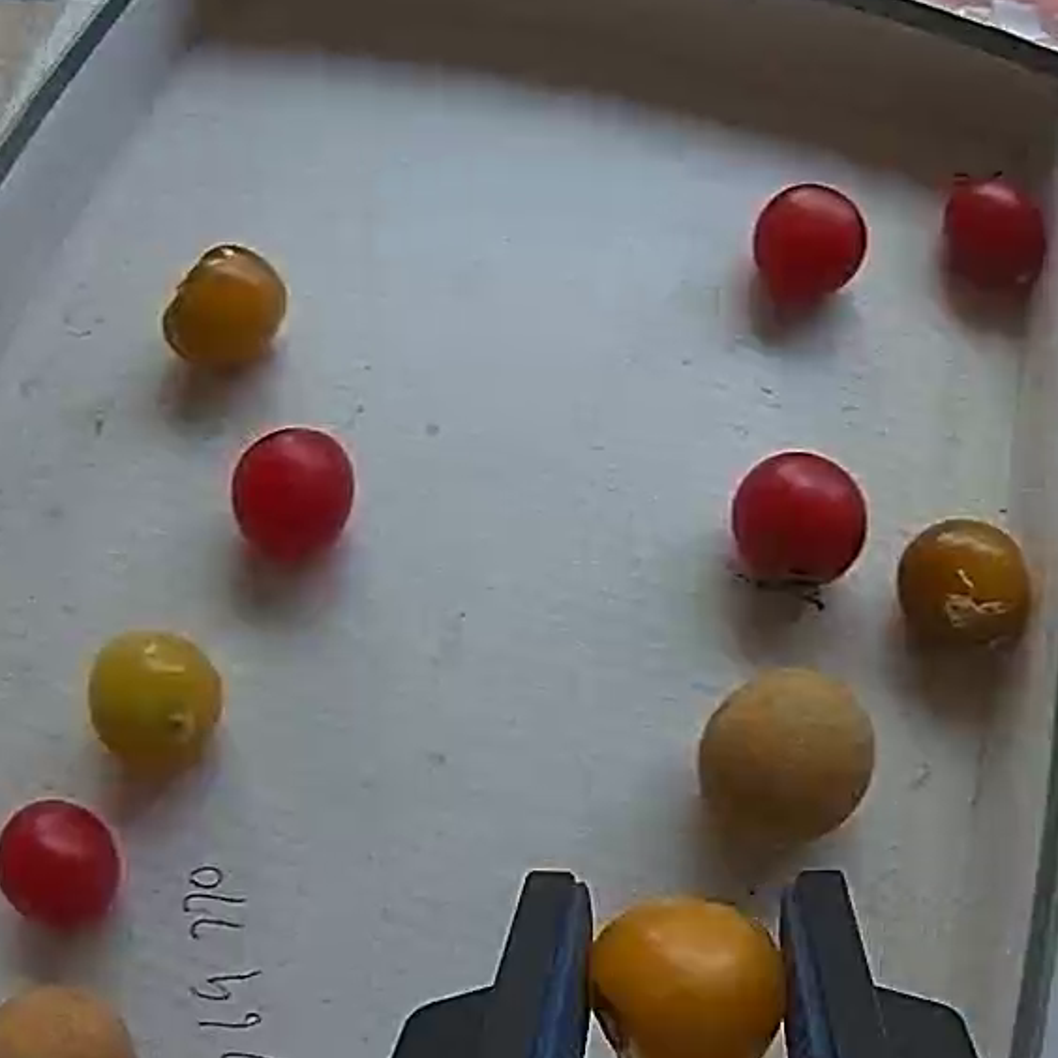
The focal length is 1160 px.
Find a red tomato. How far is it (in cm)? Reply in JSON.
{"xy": [295, 483], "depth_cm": 17.8}
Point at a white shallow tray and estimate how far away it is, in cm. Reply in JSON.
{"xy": [503, 143], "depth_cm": 23.3}
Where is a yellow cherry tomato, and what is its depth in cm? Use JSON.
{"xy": [160, 693], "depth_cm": 16.3}
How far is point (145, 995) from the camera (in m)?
0.162
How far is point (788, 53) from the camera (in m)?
0.241
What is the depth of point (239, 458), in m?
0.198
